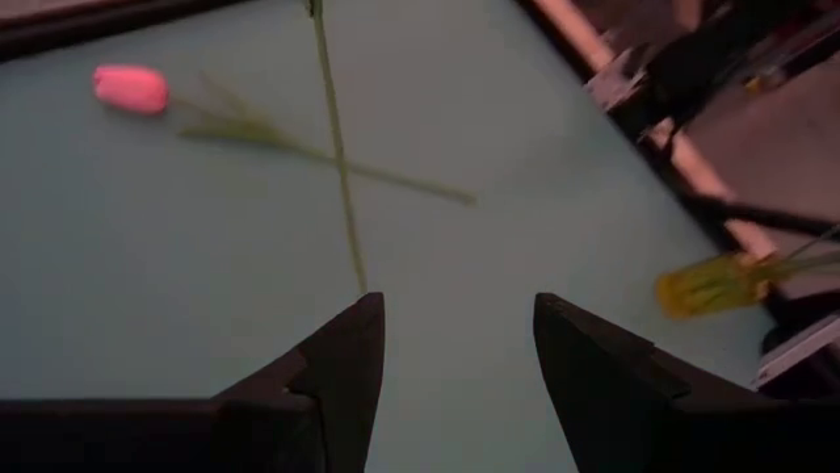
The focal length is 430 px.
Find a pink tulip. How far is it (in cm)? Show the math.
Location: (129, 86)
Edge pixels: (130, 66), (130, 111)
Size in the image = 111 - 66 = 45 px
True size ≈ 3.4 cm
Depth = focal length * true size / size in the image = 430 * 3.4 / 45 = 32.5 cm
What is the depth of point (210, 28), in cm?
39.7
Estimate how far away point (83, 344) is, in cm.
27.4
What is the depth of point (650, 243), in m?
0.569
